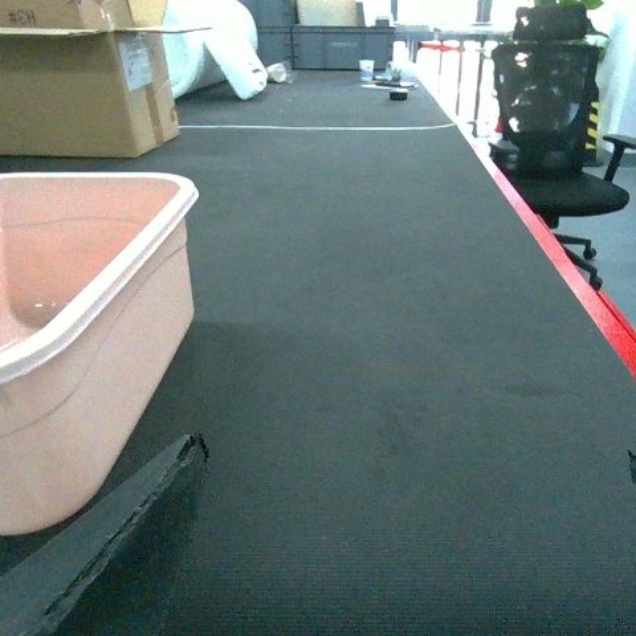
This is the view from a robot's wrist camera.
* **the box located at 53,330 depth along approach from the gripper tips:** 15 cm
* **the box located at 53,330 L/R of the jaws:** left
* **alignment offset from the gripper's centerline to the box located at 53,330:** 17 cm left, 6 cm down
